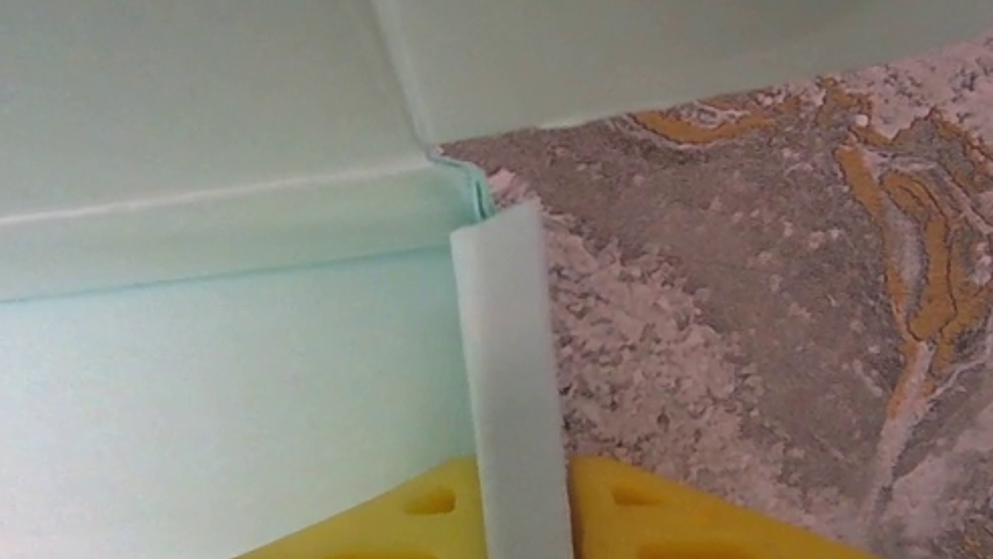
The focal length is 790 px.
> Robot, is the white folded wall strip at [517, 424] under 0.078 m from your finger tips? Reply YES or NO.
YES
